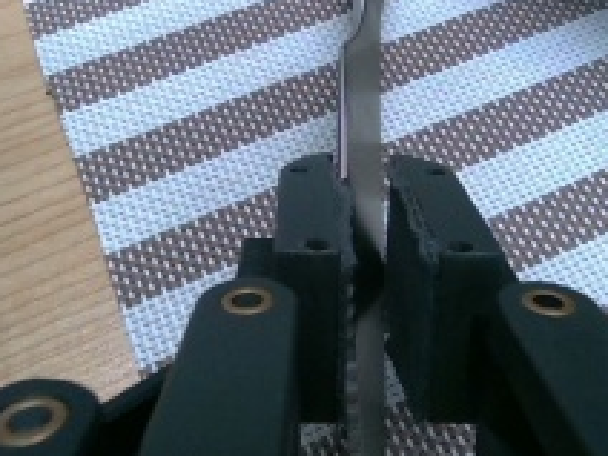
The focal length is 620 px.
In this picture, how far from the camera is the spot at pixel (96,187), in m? roughly 0.121m
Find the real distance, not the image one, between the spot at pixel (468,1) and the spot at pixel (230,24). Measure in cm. roughly 5.3cm
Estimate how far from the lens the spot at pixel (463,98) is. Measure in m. roughly 0.125m
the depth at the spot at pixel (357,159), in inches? roughly 4.3in
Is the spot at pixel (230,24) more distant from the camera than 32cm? nope
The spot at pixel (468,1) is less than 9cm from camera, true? nope
